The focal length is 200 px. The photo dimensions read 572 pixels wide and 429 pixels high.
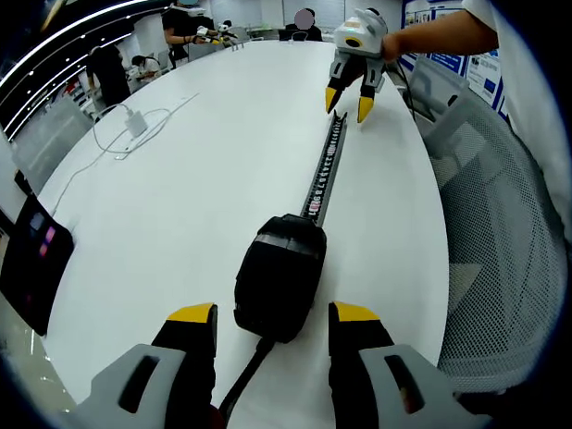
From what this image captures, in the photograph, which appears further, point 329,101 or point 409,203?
point 329,101

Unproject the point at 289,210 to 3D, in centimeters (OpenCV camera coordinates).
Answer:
(0.4, -0.5, 22.1)

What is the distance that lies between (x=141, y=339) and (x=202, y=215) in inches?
6.58

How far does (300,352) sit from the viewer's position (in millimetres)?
140

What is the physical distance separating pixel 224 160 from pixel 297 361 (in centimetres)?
26.8

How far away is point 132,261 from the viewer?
184 millimetres

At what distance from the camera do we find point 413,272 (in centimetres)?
17.6

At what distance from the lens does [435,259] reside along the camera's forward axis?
18.1cm

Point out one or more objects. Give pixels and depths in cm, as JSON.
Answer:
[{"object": "dark strap", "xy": [252, 369], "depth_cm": 12.4}]

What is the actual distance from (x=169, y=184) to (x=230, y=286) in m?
0.179

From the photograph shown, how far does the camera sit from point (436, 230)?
0.201m

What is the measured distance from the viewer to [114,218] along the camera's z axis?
8.59 inches

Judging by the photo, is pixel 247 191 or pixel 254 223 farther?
pixel 247 191

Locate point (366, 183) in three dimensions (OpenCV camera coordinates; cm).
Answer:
(10.7, -4.1, 24.2)

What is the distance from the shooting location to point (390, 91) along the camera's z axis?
459 mm

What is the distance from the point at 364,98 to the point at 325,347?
0.350m

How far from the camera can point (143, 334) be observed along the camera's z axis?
0.138m

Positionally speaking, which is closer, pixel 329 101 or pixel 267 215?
pixel 267 215
